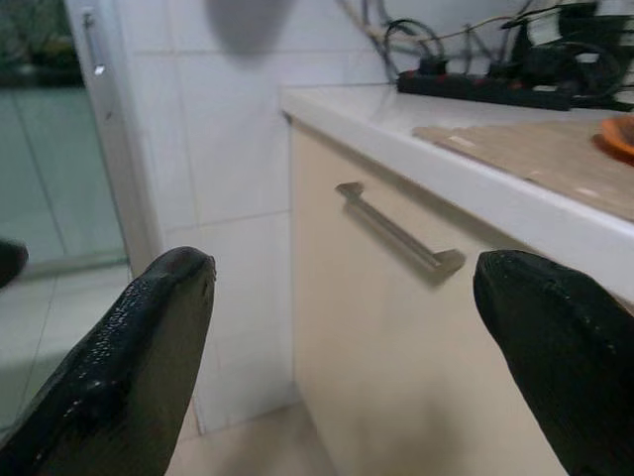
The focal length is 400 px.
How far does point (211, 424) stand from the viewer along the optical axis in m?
0.951

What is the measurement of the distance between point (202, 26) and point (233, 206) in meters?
0.300

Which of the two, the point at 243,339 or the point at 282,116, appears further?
the point at 243,339

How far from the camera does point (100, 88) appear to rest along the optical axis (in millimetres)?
675

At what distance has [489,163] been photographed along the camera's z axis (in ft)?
1.041

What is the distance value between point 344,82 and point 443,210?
0.450 meters

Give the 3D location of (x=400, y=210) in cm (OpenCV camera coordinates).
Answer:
(8.8, -2.3, 41.6)

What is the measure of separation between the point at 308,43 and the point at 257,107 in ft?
0.455

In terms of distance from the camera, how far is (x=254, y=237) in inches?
30.68

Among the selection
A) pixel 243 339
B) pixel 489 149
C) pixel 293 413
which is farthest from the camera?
pixel 293 413

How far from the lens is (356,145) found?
0.469 meters

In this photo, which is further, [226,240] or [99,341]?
[226,240]

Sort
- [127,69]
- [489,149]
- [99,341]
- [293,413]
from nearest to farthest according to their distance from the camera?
[99,341] < [489,149] < [127,69] < [293,413]

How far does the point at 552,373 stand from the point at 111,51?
2.439ft

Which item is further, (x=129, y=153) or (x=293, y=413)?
(x=293, y=413)

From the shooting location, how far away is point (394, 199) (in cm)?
42.4

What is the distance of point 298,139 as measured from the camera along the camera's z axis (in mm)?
667

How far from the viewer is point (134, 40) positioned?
577mm

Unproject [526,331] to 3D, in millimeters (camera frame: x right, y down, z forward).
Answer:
(43, 20, 80)

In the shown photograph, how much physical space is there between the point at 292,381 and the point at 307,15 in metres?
0.805

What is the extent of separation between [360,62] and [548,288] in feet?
2.342

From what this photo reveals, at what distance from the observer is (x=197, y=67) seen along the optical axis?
0.620 metres

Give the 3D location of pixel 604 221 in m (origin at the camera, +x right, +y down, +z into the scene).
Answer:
(0.170, -0.007, 0.232)
